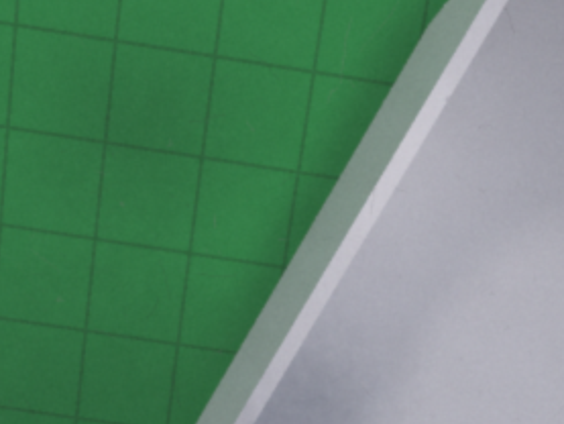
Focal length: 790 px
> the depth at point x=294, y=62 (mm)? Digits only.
238
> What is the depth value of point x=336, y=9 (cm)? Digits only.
23.7
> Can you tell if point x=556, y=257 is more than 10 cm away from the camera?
Yes
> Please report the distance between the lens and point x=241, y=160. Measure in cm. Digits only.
24.0
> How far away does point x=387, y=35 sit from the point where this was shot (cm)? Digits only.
23.7
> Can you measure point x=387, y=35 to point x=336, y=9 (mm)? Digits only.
16
